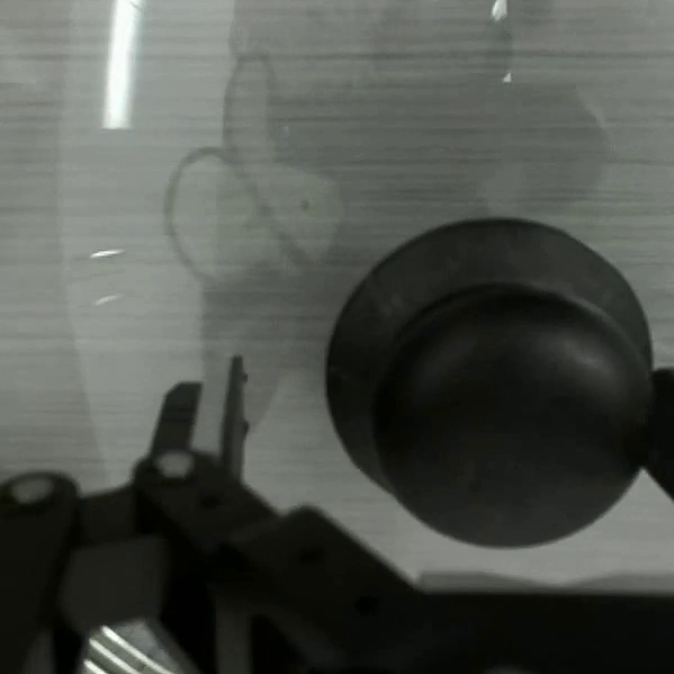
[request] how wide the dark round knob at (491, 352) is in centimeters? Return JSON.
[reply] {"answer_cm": 6.2}
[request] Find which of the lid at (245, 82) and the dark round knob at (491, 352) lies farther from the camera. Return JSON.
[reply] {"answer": "lid"}
